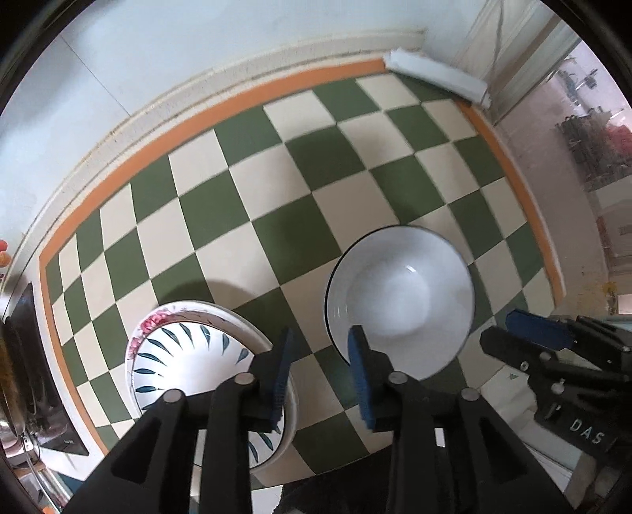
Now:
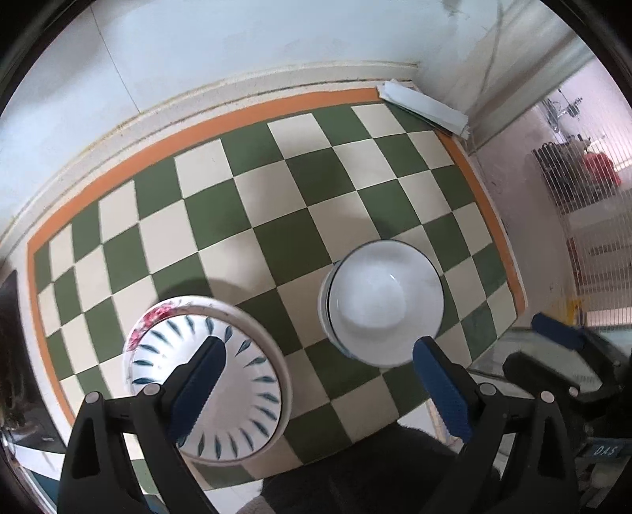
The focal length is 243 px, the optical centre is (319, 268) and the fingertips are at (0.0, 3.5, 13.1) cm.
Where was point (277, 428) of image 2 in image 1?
[283, 438]
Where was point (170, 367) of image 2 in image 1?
[172, 375]
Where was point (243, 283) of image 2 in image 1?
[244, 283]
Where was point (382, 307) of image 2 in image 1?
[400, 305]
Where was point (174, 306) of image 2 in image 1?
[170, 312]
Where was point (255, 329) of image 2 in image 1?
[252, 336]
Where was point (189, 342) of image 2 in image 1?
[188, 350]
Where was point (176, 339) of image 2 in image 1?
[175, 347]
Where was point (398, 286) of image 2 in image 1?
[419, 280]
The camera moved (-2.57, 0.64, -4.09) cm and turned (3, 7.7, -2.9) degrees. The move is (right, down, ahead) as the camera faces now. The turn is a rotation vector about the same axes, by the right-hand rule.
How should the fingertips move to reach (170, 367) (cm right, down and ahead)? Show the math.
Match in image 1: (172, 375)
Lens distortion: too large to triangulate
Estimated depth ≈ 23.3 cm
Right of the camera ≈ -17.8 cm
Down from the camera ≈ 11.9 cm
Offset = (right, down, depth) - fingertips = (-17.8, 11.9, 23.3) - (0.0, 3.5, 13.1) = (-17.8, 8.4, 10.2) cm
Would closing now pinch that exact spot? no
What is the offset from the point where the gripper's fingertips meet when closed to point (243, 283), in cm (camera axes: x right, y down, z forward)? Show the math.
Match in image 1: (244, 283)
Lens distortion: small
Without the rotation = (244, 283) rotated by (-3, -7.7, 2.9) degrees = (205, 292)
Shift in x = 205 - 243 = -38 px
Pixels from centre = 205 - 319 = -114 px
Depth = (focal length * move right - pixels from centre * move ahead) / shift = (243 * (-2.57) - (-114) * (-4.09)) / (-38) = (-624.51 - 466.26) / (-38) = -1090.77 / (-38) = 28.7 cm
Right of the camera ≈ -9.2 cm
Down from the camera ≈ 1.8 cm
Offset = (right, down, depth) - fingertips = (-9.2, 1.8, 28.7) - (0.0, 3.5, 13.1) = (-9.2, -1.7, 15.6) cm
Would closing now pinch that exact spot? no
